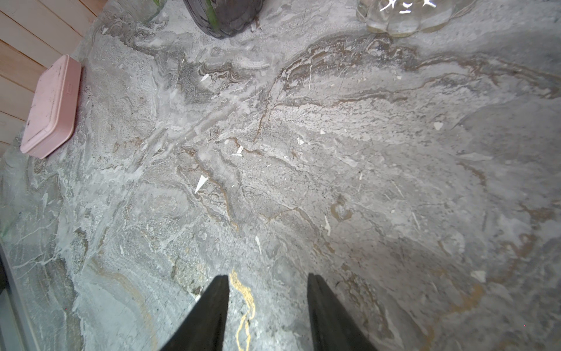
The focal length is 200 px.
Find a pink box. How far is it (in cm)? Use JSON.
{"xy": [49, 127], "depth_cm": 31.8}
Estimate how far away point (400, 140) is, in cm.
14.1
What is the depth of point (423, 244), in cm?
11.8
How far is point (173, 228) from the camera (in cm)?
19.3
